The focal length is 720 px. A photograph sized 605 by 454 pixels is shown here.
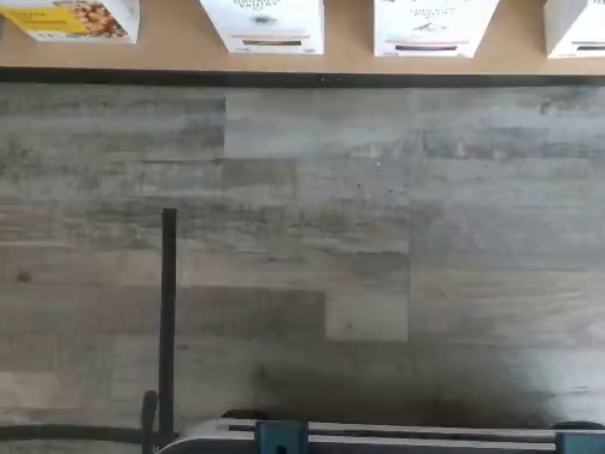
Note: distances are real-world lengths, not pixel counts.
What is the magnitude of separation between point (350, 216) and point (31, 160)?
1.448 ft

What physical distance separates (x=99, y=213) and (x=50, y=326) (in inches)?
6.41

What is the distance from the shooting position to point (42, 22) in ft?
2.792

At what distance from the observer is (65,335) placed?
96.6cm

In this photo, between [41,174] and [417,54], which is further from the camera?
[41,174]

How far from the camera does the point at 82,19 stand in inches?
33.04

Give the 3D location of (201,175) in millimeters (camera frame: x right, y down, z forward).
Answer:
(-135, -69, 970)

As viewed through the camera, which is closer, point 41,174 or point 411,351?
point 411,351

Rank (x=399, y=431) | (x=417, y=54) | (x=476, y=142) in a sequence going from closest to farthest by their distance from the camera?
(x=399, y=431)
(x=417, y=54)
(x=476, y=142)

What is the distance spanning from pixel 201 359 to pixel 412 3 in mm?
515

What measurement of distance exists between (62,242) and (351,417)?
0.446 m

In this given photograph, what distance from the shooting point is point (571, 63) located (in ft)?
2.843

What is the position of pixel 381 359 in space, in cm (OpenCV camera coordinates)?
(10.0, 16.8, 92.4)

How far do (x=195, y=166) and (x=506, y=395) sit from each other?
494 mm

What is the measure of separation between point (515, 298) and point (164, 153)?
0.494 meters

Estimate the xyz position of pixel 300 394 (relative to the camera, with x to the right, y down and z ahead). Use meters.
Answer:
(-0.002, 0.213, 0.931)

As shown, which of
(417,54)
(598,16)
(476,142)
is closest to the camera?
(598,16)

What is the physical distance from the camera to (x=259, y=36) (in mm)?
842

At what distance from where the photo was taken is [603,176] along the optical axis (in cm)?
92.1

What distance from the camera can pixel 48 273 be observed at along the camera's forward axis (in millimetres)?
976

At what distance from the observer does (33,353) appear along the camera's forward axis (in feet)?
3.173

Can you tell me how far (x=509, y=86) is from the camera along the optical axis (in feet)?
3.061
